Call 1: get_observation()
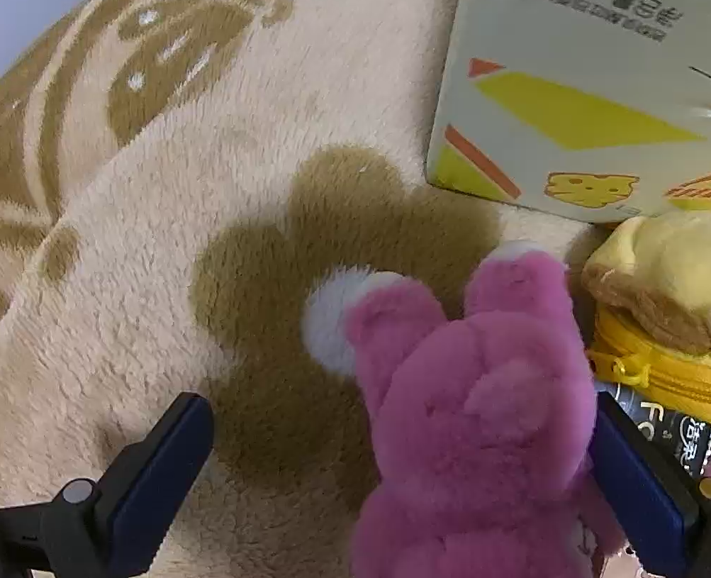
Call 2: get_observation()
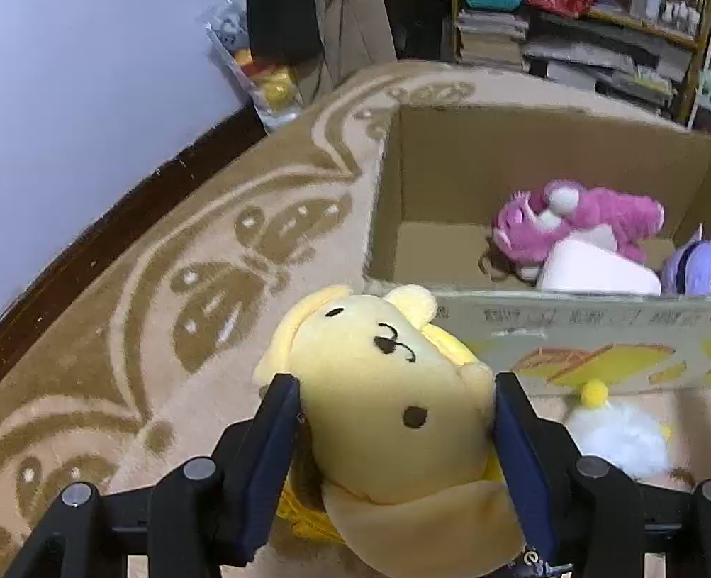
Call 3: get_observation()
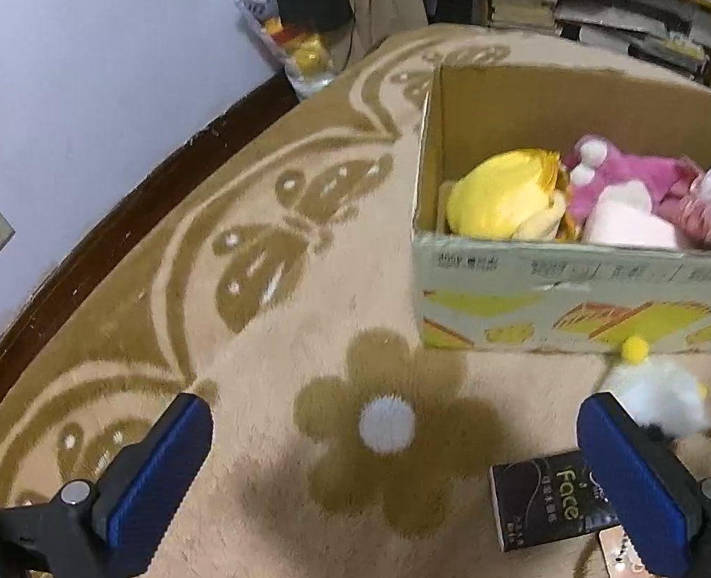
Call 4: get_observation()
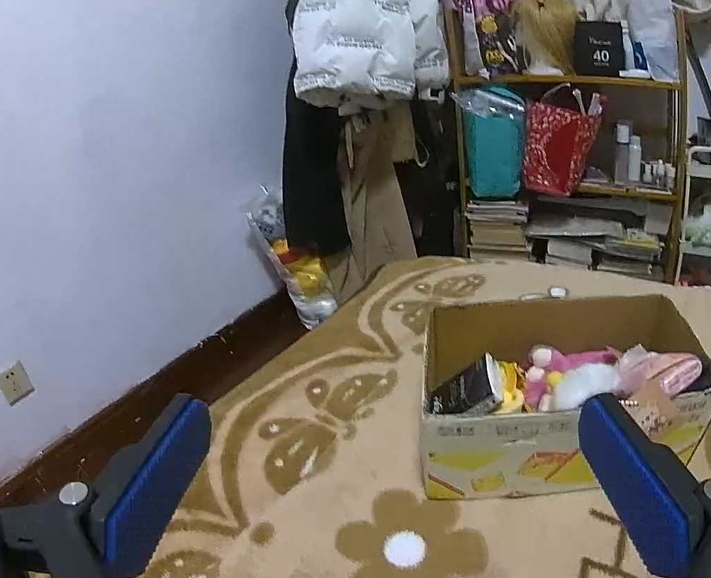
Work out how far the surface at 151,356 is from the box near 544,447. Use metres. Around 1.16 metres, point to point.
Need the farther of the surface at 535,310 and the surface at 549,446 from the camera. The surface at 535,310 is further.
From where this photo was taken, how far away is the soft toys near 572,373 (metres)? Looks like 0.31 metres.
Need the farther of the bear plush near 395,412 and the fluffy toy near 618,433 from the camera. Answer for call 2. My answer is the fluffy toy.
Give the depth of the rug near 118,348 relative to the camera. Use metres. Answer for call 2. 0.31 metres, roughly.
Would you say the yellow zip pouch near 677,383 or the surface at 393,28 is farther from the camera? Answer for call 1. That would be the surface at 393,28.
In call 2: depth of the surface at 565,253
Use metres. Maybe 0.24 metres.
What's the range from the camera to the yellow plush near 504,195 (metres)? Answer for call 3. 0.23 metres or so.
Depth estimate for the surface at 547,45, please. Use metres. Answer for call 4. Roughly 1.03 metres from the viewpoint.
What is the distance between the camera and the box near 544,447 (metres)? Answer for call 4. It's about 0.28 metres away.
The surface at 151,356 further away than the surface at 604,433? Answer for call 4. Yes.
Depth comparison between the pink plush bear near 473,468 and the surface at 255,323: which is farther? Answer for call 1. The surface at 255,323 is further away.
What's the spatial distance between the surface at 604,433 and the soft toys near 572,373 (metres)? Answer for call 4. It comes to 0.25 metres.
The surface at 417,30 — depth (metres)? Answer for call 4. Close to 0.98 metres.
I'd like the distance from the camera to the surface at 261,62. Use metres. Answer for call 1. The depth is 0.16 metres.
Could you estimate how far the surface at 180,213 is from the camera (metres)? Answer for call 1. It's about 0.15 metres away.
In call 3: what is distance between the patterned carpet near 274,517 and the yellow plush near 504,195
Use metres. Just about 0.22 metres.
